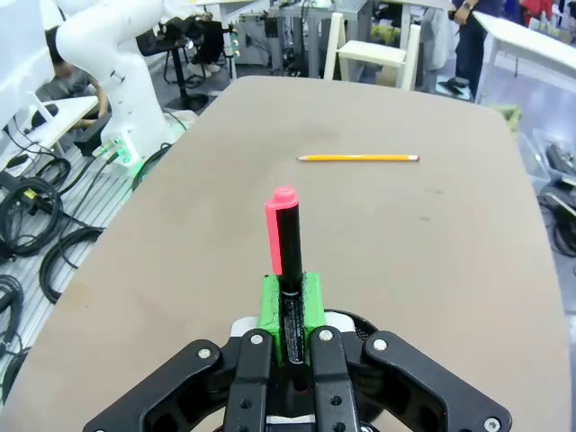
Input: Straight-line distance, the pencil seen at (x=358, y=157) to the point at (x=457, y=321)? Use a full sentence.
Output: The pencil seen at (x=358, y=157) and the point at (x=457, y=321) sit about 27.1 centimeters from each other.
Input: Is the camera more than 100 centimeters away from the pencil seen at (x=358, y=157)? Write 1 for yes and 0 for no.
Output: 0
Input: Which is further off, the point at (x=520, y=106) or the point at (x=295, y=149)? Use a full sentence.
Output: Of the point at (x=520, y=106) and the point at (x=295, y=149), the more remote from the camera is the point at (x=520, y=106).
